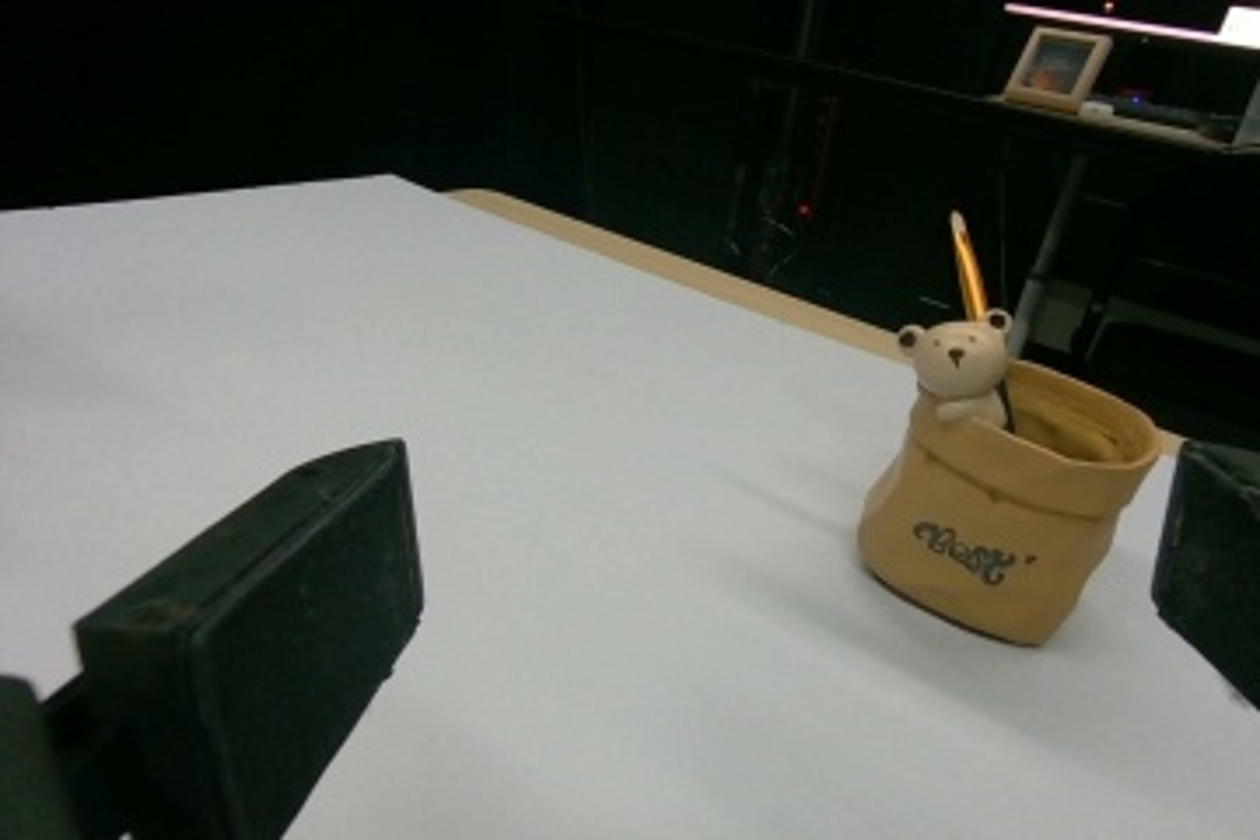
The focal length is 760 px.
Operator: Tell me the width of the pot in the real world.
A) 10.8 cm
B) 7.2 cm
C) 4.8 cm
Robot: B
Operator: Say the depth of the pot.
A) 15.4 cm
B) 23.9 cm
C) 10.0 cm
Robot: B
